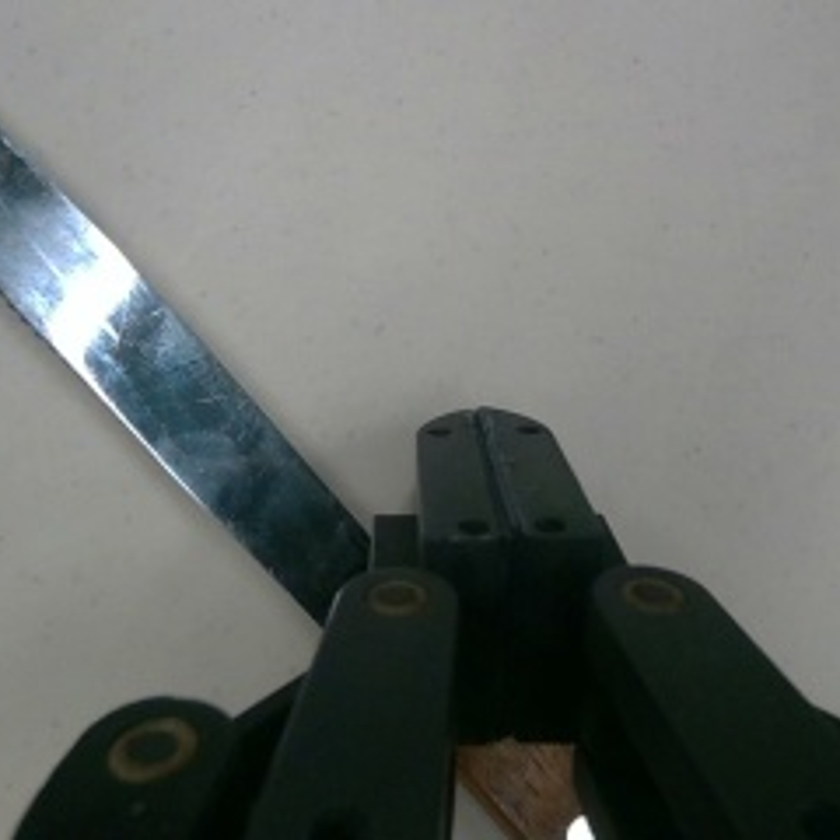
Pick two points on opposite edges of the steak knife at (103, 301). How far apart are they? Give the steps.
Real size ≈ 1.5 cm
Edges: (56, 345), (136, 271)
Size in pixels = √((136 − 56)² + (345 − 271)²) = 109 px
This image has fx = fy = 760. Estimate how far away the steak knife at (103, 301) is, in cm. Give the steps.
Depth = focal length × real size ÷ size in pixels = 760 × 1.5 ÷ 109 = 10.5 cm
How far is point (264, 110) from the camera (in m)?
0.12
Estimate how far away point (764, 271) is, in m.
0.13
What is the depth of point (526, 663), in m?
0.08
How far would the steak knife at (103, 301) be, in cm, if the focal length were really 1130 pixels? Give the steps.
Depth = focal length × real size ÷ size in pixels = 1130 × 1.5 ÷ 109 = 15.6 cm
